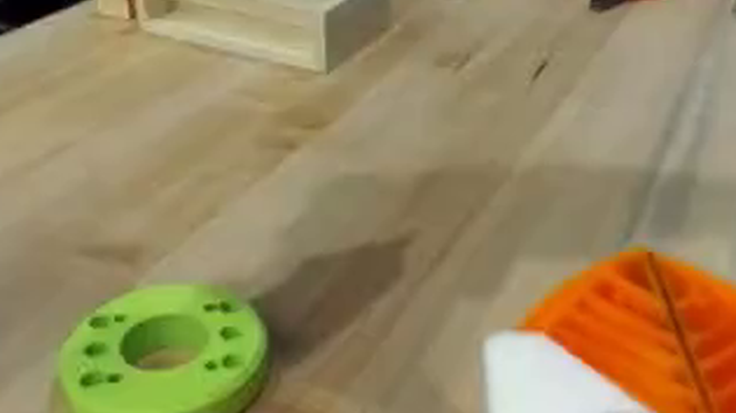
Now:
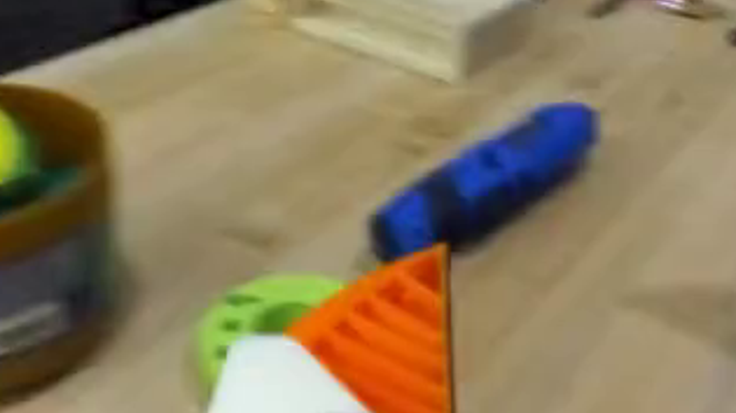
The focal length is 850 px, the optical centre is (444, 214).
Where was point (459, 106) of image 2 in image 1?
[326, 94]
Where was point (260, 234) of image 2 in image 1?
[123, 249]
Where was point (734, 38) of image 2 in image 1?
[595, 3]
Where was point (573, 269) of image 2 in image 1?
[457, 246]
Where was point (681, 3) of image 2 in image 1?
out of view
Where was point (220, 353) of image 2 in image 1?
[85, 380]
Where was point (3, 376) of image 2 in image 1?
out of view
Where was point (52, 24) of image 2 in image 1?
out of view
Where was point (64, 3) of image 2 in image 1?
out of view
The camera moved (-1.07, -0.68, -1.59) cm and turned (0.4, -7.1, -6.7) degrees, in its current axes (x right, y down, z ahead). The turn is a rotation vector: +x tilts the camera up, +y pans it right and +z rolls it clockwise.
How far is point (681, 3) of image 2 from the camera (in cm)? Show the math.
Match in image 1: out of view, so can't triangulate
Depth by eye ≈ 88.8 cm
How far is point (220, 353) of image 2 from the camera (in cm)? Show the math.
Match in image 1: (85, 380)
Lens distortion: small
With the camera's turn undone = (85, 380) rotated by (-0.4, 7.1, 6.7) degrees = (187, 344)
Shift in x = 187 - 220 = -33 px
Pixels from centre = 187 - 444 = -257 px
Depth = (focal length × move right - pixels from centre × move ahead) / shift = (850 × (-1.07) - (-257) × (-1.59)) / (-33) = (-909.5 - 408.63) / (-33) = -1318.13 / (-33) = 39.9 cm
